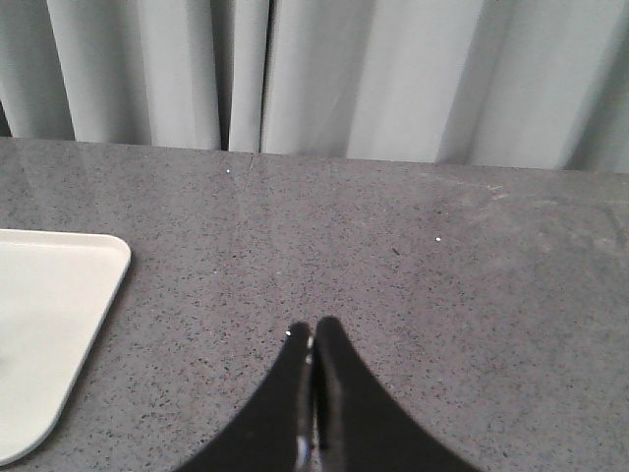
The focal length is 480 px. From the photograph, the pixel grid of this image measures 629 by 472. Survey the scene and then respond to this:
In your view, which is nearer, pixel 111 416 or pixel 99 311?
pixel 111 416

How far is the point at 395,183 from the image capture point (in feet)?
1.98

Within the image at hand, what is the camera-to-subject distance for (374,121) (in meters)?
0.65

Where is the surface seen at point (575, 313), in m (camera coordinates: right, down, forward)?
(0.238, 0.080, 0.441)

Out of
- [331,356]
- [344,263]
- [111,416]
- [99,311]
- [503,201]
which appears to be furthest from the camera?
[503,201]

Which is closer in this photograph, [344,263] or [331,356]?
[331,356]

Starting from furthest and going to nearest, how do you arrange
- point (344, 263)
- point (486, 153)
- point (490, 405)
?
point (486, 153)
point (344, 263)
point (490, 405)

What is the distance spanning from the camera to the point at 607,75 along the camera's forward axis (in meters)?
0.60

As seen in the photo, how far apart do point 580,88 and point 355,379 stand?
0.64 metres

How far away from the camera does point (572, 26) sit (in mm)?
564

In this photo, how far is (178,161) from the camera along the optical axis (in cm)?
61.0

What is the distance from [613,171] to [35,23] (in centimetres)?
77.1

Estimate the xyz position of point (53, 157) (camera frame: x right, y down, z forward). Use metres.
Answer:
(-0.316, -0.082, 0.598)

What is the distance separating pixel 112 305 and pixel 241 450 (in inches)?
15.09

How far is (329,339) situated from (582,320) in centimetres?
41.4

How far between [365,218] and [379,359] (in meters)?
0.19

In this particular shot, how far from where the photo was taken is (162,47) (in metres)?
0.57

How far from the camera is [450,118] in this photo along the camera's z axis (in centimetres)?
61.6

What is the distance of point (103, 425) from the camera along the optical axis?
1.074 ft

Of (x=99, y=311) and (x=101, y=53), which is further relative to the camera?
(x=101, y=53)

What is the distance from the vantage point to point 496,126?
2.154 feet

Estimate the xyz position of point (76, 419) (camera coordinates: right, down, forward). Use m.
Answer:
(-0.159, 0.131, 0.329)

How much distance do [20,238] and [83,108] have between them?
0.22 meters
